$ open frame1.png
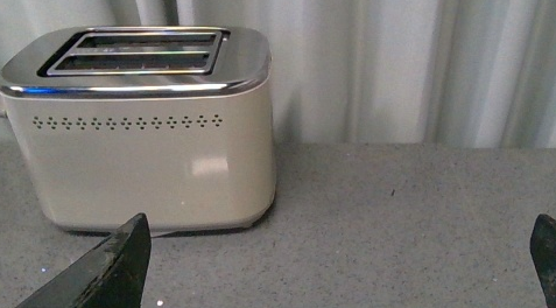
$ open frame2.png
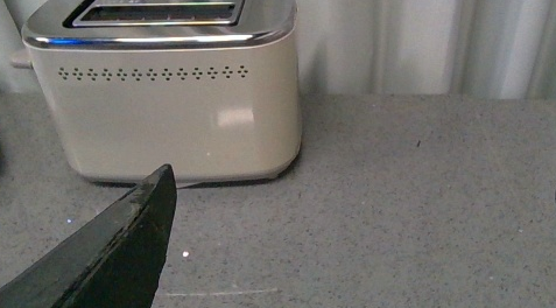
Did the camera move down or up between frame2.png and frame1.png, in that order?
Up
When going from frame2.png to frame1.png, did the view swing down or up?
Up
